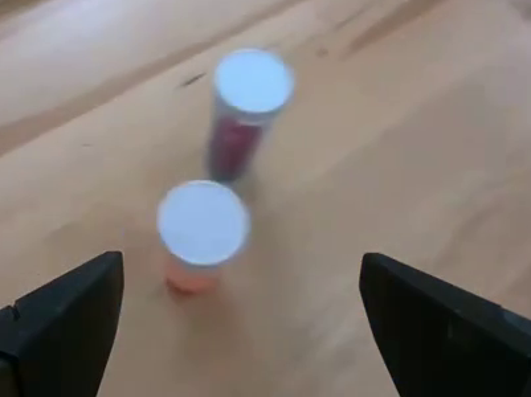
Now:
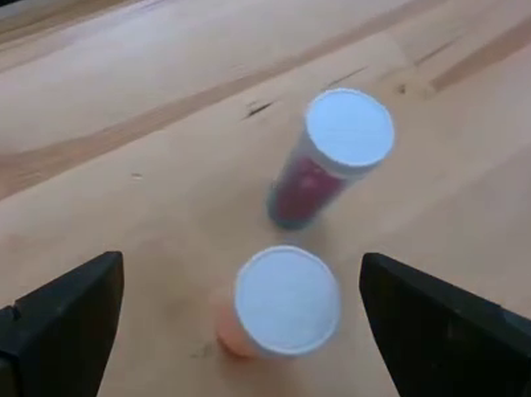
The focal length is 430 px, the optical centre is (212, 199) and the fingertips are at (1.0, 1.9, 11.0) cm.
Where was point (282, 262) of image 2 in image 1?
[199, 194]
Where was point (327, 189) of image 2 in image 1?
[247, 141]
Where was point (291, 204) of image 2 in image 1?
[219, 157]
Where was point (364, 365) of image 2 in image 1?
[288, 290]
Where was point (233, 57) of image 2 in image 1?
[170, 33]
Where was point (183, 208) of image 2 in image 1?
[129, 171]
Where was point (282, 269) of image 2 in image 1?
[199, 201]
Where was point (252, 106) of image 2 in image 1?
[189, 76]
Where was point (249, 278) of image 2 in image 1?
[172, 210]
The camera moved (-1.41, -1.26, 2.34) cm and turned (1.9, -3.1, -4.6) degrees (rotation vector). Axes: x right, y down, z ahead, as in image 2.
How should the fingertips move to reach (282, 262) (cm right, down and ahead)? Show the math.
In image 1: (199, 194)
Lens distortion: small
With the camera's turn undone = (199, 194) rotated by (-1.9, 3.1, 4.6) degrees = (222, 208)
Parallax in x = 222 - 282 = -60 px
Pixels from centre = 222 - 212 = 10 px
Depth = (focal length * move right - pixels from centre * move ahead) / parallax = (430 * (-1.41) - 10 * 2.34) / (-60) = (-606.3 - 23.4) / (-60) = -629.7 / (-60) = 10.5 cm
Right of the camera = (x - centre x) * depth / focal length = (282 - 212) * 10.5 / 430 = 1.7 cm
Down from the camera = (y - centre y) * depth / focal length = (262 - 199) * 10.5 / 430 = 1.5 cm
Offset = (right, down, depth) - fingertips = (1.7, 1.5, 10.5) - (1.0, 1.9, 11.0) = (0.7, -0.4, -0.5) cm
Would the fingertips close on that exact spot? yes
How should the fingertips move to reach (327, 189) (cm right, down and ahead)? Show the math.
In image 1: (247, 141)
Lens distortion: small
With the camera's turn undone = (247, 141) rotated by (-1.9, 3.1, 4.6) degrees = (274, 159)
Parallax in x = 274 - 327 = -53 px
Pixels from centre = 274 - 212 = 62 px
Depth = (focal length * move right - pixels from centre * move ahead) / parallax = (430 * (-1.41) - 62 * 2.34) / (-53) = (-606.3 - 145.08) / (-53) = -751.38 / (-53) = 14.2 cm
Right of the camera = (x - centre x) * depth / focal length = (327 - 212) * 14.2 / 430 = 3.8 cm
Down from the camera = (y - centre y) * depth / focal length = (189 - 199) * 14.2 / 430 = -0.3 cm
Offset = (right, down, depth) - fingertips = (3.8, -0.3, 14.2) - (1.0, 1.9, 11.0) = (2.8, -2.2, 3.2) cm
Would the fingertips close on that exact spot? no
